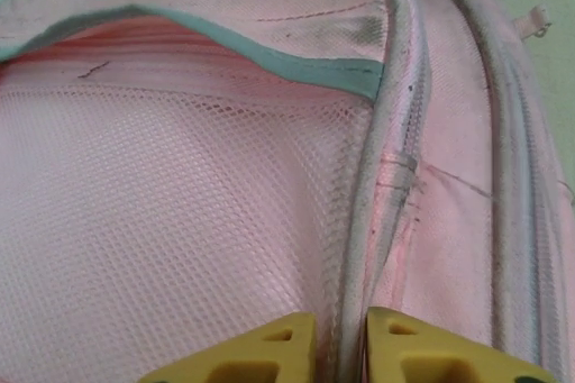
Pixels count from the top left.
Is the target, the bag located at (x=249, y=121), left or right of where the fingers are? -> left
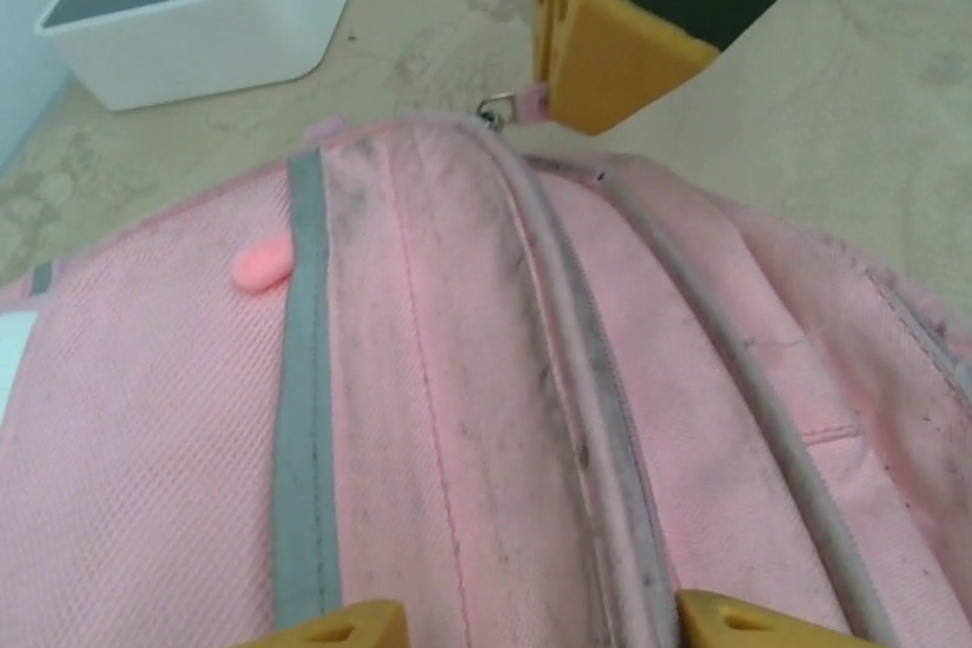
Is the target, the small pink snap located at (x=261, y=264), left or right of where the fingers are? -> left
